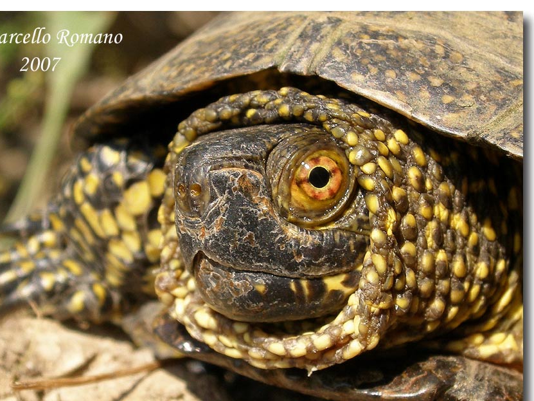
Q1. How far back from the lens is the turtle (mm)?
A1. About 127 mm

